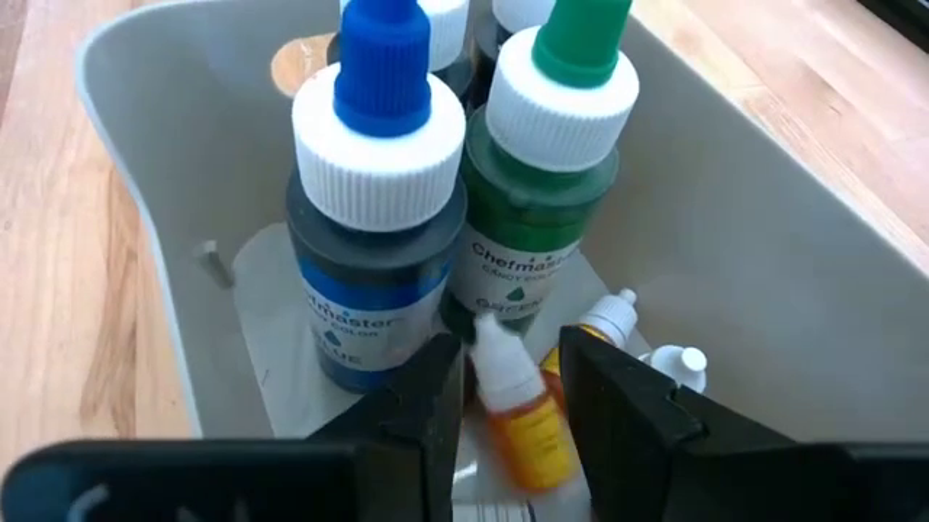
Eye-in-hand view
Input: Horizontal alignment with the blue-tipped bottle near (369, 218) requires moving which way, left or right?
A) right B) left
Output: B
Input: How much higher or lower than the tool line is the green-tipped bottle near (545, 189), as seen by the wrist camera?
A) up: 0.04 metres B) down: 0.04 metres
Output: A
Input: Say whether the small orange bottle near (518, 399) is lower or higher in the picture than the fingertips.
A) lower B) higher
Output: A
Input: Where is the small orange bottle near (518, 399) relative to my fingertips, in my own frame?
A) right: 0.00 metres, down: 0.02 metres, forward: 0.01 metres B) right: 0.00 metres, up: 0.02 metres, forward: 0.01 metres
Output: A
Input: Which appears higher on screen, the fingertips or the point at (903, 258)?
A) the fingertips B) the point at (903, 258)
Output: B
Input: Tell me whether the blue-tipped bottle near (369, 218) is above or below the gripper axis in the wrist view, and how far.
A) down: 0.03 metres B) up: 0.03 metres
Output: B
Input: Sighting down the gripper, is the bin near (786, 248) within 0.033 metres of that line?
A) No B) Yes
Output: A
